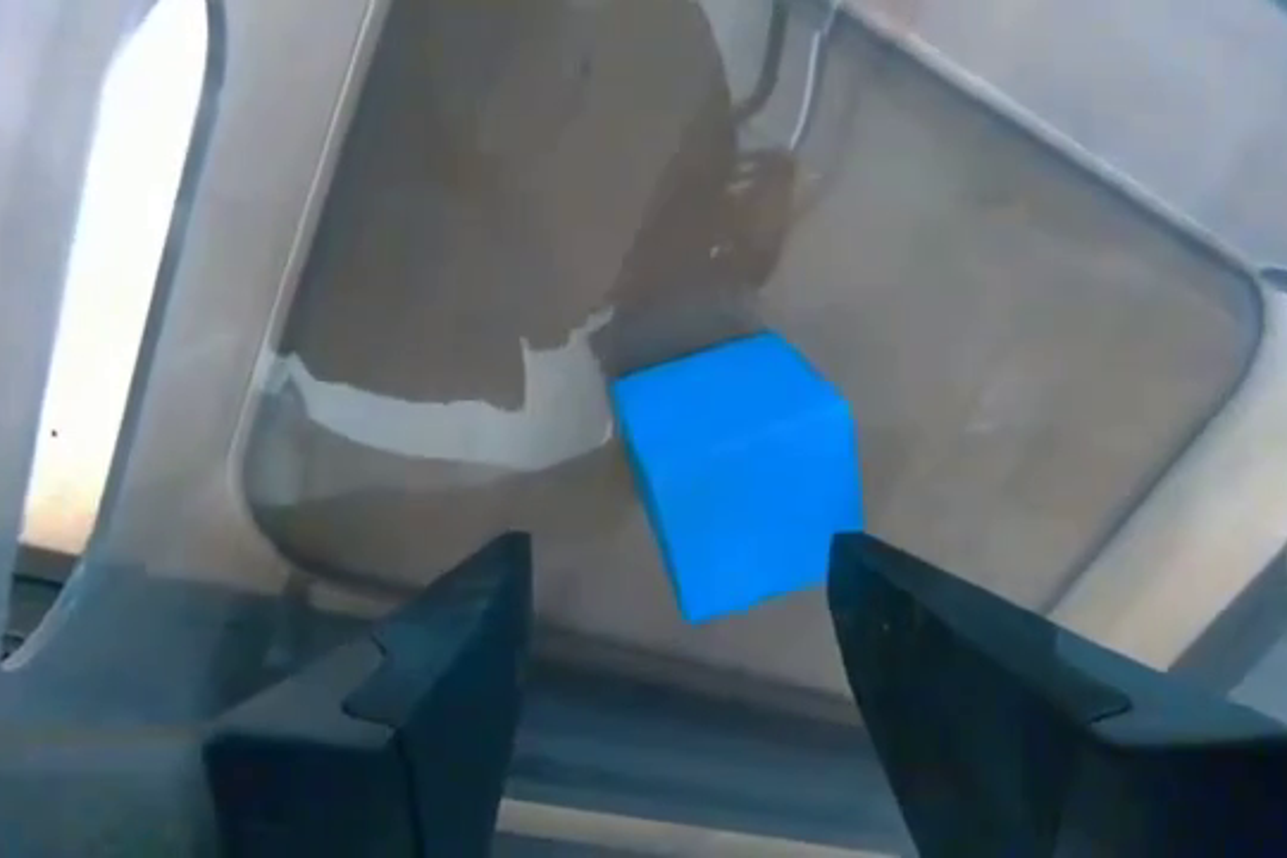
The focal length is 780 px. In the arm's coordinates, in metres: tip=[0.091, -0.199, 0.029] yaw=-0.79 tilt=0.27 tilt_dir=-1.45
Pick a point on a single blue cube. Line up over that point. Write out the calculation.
Single blue cube: at (740, 473)
Spot straight below the gripper: (662, 548)
Error right in the picture ≈ 0.011 m
Error up in the picture ≈ 0.011 m
Picture right, in the arm's axes = (cos(yaw), sin(yaw)) = (cos(-0.79), sin(-0.79)) = (0.704, -0.710)
Picture up, in the arm's axes = (-sin(yaw), cos(yaw)) = (0.710, 0.704)
Move = error right × picture right + error up × picture up = 0.011 × (0.704, -0.710) + 0.011 × (0.710, 0.704) = (0.016, 0.000) m
Goal = tip + move = (0.091, -0.199) + (0.016, 0.000) = (0.107, -0.199) m
Distance to move = √(0.016² + 0.000²) = 0.016 m
Lined up before the move (within 0.02 m)? 0.016 < 0.02, so yes
